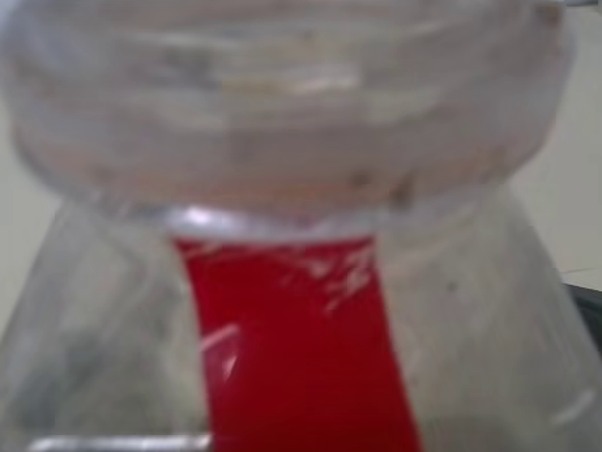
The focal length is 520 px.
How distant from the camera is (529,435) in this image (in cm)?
7.4

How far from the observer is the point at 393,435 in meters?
0.072

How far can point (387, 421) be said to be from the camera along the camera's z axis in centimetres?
7.5

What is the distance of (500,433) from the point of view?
7.1cm

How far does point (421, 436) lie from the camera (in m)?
0.070
